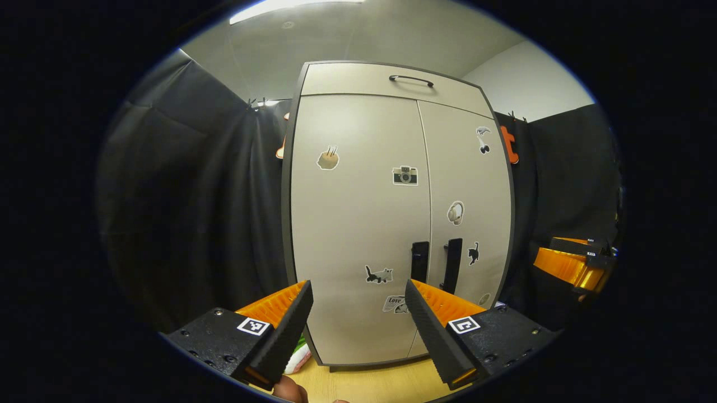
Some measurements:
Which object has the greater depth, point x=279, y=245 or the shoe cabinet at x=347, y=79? point x=279, y=245
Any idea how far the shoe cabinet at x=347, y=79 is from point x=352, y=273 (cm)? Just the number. 47.1
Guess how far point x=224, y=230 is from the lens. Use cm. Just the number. 55.3
